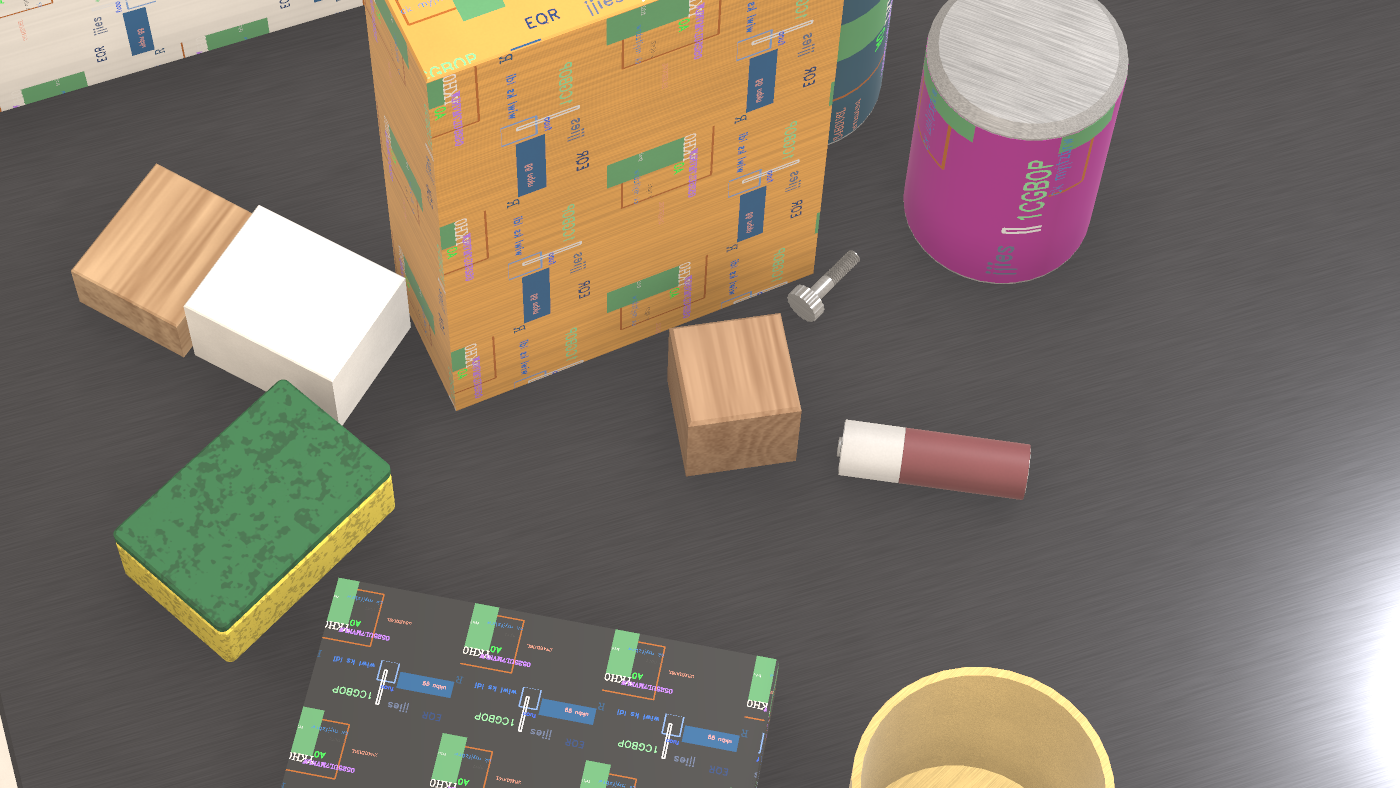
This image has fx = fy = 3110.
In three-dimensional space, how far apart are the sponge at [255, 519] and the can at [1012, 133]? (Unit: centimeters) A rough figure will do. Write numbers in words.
thirty-one centimetres
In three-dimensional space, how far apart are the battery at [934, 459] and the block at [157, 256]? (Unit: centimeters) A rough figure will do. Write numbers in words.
thirty centimetres
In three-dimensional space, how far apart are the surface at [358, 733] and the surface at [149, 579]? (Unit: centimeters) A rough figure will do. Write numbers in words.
ten centimetres
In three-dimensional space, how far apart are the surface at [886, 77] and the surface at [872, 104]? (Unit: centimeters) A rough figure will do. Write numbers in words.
two centimetres
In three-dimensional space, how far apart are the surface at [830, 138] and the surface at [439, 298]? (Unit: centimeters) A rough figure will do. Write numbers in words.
twenty centimetres
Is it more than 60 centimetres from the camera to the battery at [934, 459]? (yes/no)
yes
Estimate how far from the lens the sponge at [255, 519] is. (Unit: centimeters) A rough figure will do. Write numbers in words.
one hundred twelve centimetres
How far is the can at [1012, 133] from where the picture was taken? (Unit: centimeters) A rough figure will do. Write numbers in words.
one hundred twelve centimetres
